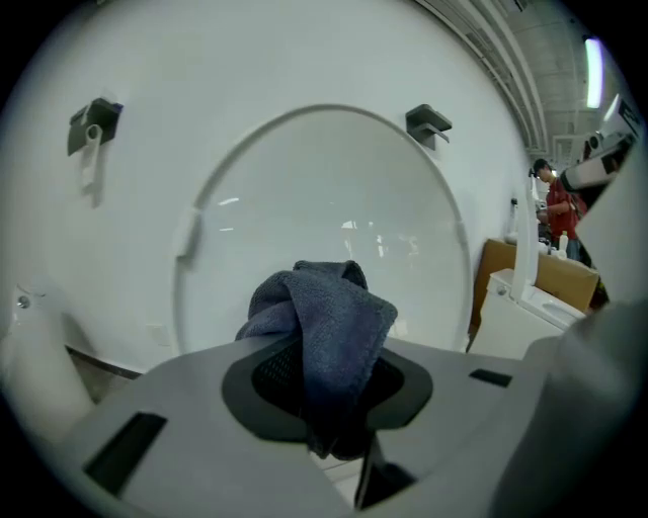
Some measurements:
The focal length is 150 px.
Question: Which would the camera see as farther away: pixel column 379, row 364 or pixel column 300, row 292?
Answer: pixel column 300, row 292

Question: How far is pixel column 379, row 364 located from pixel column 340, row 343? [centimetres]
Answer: 2.3

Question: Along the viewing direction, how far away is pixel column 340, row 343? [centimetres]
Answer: 6.9

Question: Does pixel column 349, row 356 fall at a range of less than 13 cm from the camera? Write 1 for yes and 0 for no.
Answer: 1

